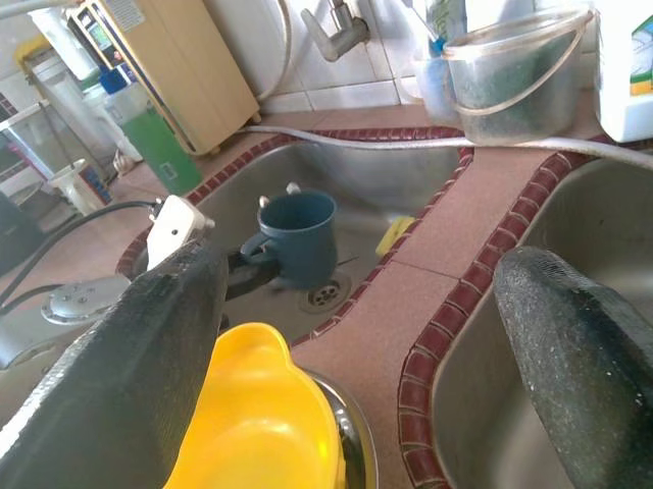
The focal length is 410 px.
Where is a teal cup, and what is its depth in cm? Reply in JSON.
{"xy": [296, 236], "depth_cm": 40.2}
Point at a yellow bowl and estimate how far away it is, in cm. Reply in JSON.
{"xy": [261, 430], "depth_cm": 21.3}
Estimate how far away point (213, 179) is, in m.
0.670
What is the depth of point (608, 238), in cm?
38.1
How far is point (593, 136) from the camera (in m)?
0.350
